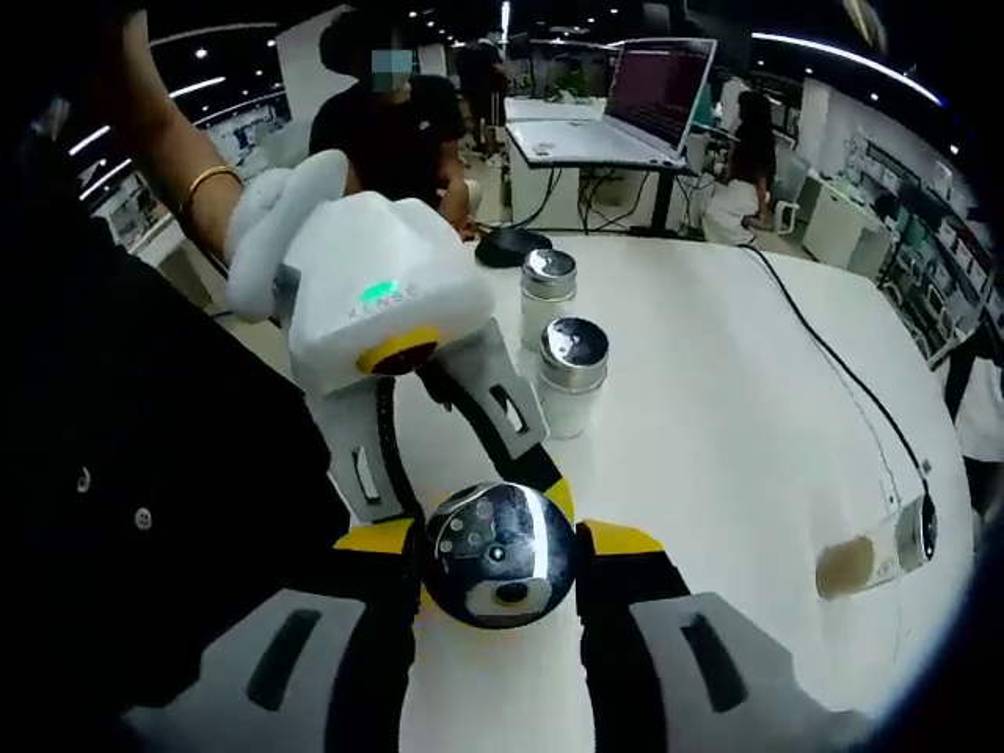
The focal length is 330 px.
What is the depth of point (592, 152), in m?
0.403
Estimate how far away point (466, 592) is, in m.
0.086
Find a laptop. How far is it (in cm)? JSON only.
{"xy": [661, 118], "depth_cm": 38.2}
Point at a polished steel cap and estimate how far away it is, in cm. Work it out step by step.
Location: (573, 344)
Edge pixels: (540, 354), (607, 354)
Size in the image = 607 - 540 = 67 px
True size ~ 4.1 cm
Depth = focal length * true size / size in the image = 330 * 4.1 / 67 = 20.2 cm
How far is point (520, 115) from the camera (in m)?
1.491
